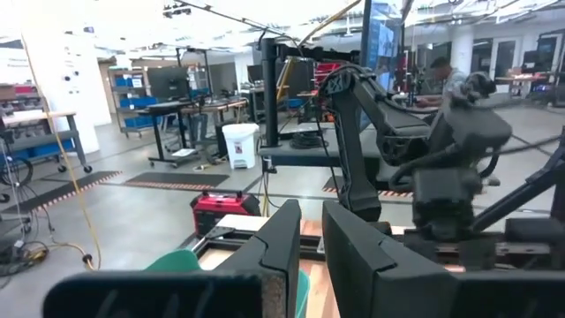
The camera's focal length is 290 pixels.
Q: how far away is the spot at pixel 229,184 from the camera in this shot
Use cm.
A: Maybe 359.4 cm.
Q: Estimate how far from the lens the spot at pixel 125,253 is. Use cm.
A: It's roughly 230.5 cm from the lens.
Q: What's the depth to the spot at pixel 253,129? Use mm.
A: 3970 mm, roughly.
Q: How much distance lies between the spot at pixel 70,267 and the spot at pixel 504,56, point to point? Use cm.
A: They're about 598.6 cm apart.
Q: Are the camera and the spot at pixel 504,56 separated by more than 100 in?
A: Yes
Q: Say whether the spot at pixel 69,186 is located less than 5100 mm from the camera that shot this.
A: Yes
